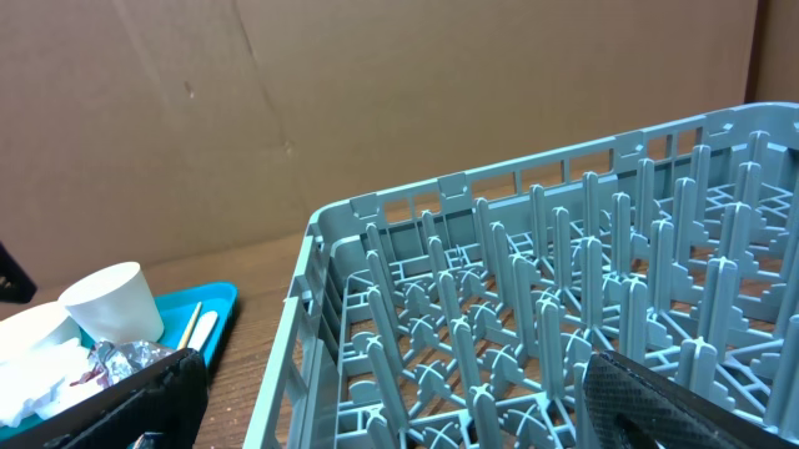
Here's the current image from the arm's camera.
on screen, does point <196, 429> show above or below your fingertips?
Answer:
below
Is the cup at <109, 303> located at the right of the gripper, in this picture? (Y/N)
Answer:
N
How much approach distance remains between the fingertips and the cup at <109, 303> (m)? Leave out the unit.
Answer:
0.25
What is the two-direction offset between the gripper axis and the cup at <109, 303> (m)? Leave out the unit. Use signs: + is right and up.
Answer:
(-0.28, -0.16)
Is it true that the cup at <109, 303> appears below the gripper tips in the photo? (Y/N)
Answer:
N
